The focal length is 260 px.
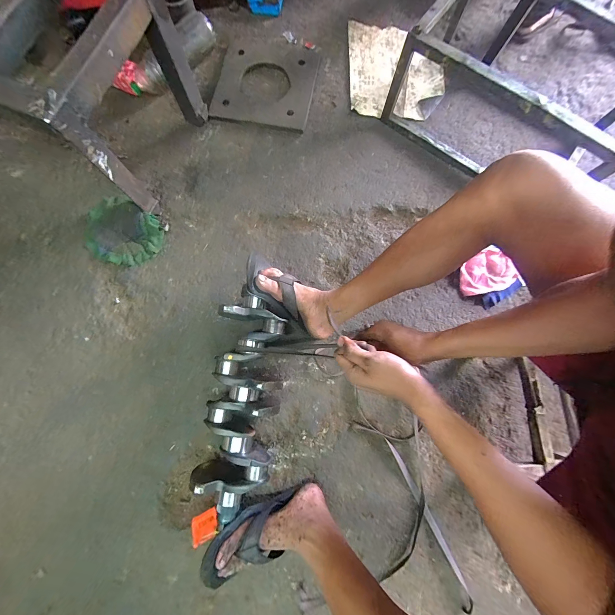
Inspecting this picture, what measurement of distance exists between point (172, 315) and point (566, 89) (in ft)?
4.77

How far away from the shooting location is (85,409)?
2.155 feet

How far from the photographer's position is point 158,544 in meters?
0.59

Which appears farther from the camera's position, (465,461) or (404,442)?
(404,442)

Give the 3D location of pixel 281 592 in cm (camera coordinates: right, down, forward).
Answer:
(-5.8, 62.9, 58.2)

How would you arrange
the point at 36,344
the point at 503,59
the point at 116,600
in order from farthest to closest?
the point at 503,59 → the point at 36,344 → the point at 116,600

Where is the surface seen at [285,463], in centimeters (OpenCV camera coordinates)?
(-5.3, 37.4, 63.3)

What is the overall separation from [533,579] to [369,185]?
2.702ft

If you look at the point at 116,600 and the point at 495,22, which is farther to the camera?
the point at 495,22

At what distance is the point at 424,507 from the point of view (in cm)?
61.5

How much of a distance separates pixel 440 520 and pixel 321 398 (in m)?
0.38

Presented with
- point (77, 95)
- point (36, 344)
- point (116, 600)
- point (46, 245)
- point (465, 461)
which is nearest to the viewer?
point (465, 461)

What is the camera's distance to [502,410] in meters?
0.67

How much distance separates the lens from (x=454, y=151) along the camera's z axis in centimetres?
79.8

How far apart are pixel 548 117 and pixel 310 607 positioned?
1180 millimetres

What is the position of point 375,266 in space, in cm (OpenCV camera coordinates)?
(14.0, -8.4, 54.3)

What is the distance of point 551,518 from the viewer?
0.25 meters

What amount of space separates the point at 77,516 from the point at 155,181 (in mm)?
855

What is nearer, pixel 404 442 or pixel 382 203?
pixel 404 442

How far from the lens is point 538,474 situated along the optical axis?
55.8 centimetres

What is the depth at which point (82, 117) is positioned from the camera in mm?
499

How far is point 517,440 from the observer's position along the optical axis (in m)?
0.66

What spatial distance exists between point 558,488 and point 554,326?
29.2 cm
